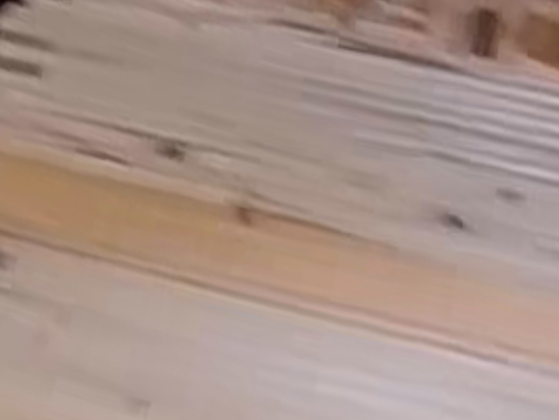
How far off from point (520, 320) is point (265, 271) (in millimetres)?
158

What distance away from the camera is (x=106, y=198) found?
83.7 centimetres

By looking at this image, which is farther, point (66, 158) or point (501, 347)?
point (66, 158)

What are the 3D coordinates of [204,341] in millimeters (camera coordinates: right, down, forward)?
(-44, 78, 774)

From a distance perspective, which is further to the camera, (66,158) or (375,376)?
(66,158)

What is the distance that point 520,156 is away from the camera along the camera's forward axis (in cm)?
88.1

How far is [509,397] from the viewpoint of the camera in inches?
29.47

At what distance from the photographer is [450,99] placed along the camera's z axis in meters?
0.930

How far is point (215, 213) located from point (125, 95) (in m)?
0.147

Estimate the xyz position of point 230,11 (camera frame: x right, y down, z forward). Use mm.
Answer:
(-39, -158, 1035)

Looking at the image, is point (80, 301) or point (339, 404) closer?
point (339, 404)

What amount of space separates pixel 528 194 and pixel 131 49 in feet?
1.069

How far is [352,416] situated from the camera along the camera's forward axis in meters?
0.723

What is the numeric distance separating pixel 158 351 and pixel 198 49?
0.305 meters

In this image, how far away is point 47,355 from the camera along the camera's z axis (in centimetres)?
76.4

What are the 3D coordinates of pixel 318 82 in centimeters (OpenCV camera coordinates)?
(2.9, -9.3, 94.8)

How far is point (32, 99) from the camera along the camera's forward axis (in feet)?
2.984

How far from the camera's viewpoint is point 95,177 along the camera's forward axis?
0.846 m

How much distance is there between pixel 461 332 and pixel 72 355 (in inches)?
9.05

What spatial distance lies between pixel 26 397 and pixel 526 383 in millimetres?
287

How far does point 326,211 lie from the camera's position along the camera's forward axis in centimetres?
81.8
